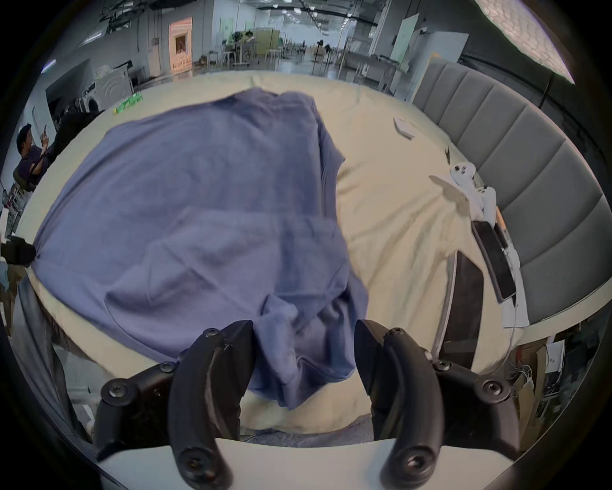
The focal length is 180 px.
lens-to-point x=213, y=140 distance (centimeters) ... 23.9
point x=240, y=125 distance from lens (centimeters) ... 26.7
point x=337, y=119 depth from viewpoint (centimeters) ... 33.3
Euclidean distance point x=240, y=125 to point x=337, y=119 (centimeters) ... 20.7
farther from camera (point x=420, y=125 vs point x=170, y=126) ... point x=420, y=125
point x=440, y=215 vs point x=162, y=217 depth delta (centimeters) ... 7.4
